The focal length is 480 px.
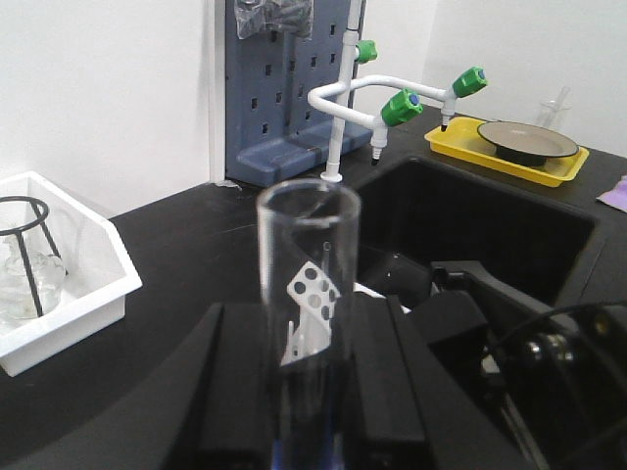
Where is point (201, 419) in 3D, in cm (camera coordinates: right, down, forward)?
(-1.7, 3.4, 8.0)

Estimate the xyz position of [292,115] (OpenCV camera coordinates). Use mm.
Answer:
(-20, -202, 1003)

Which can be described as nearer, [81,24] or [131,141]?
[81,24]

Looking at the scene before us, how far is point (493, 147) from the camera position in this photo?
1149 mm

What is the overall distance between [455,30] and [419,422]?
1472 mm

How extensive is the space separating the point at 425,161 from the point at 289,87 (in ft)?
1.152

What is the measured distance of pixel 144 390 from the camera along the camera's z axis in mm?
82

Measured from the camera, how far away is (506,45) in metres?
1.302

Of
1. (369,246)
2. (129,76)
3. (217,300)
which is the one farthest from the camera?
(369,246)

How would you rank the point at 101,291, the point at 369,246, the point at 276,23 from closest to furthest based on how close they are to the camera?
the point at 101,291
the point at 276,23
the point at 369,246

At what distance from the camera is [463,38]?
1.370 m

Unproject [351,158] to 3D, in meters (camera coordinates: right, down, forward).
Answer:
(0.109, -0.120, 1.068)

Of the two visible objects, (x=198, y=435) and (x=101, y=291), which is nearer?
(x=198, y=435)

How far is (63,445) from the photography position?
0.222ft

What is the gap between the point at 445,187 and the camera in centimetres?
105.8

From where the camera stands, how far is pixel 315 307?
9.7 cm

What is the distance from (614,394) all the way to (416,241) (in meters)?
0.938

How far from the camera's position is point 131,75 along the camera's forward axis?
71.3 cm

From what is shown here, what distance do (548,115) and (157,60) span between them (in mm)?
989

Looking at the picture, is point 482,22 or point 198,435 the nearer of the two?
point 198,435

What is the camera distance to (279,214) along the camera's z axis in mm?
92

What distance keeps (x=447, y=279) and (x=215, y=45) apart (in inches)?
24.85

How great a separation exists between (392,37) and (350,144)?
0.405 m
